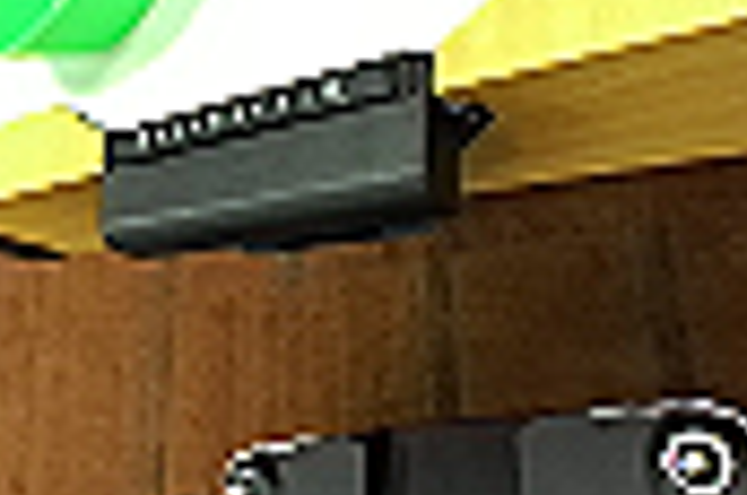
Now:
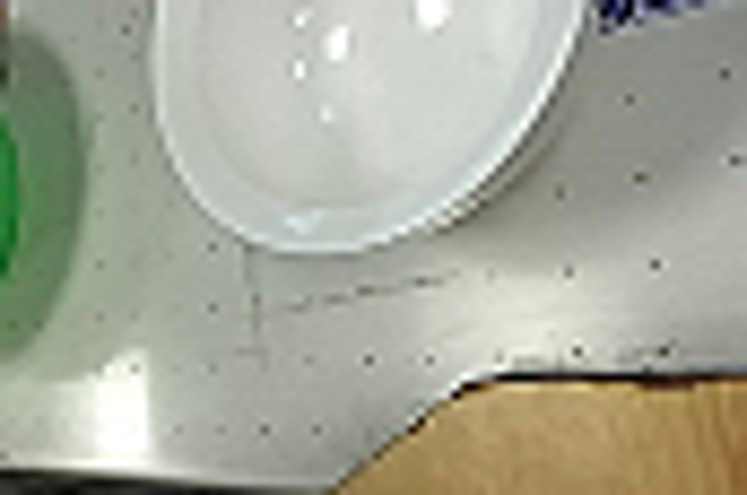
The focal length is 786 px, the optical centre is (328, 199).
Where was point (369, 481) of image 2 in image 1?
[470, 30]
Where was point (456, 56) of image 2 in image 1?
out of view
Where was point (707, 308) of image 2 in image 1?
out of view
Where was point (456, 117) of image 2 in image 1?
out of view
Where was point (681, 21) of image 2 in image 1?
out of view
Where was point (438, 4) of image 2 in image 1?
out of view
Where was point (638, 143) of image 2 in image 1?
out of view
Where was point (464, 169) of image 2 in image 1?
out of view
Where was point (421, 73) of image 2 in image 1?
out of view
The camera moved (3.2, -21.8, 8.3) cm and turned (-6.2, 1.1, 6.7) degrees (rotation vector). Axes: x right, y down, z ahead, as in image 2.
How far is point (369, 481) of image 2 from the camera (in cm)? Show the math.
In image 1: (470, 30)
Lens distortion: small
Corrected for the turn = (470, 30) rotated by (6.2, -1.1, -6.7) degrees = (432, -76)
Shift in y = -76 - 481 = -557 px
Pixels from centre = -76 - 199 = -275 px
Depth = (focal length × move down - pixels from centre × move ahead) / shift = (786 × (-21.8) - (-275) × 8.3) / (-557) = (-17134.8 - (-2282.5)) / (-557) = -14852.3 / (-557) = 26.7 cm
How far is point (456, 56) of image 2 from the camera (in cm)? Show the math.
In image 1: out of view, so can't triangulate
Depth by eye ≈ 26.0 cm
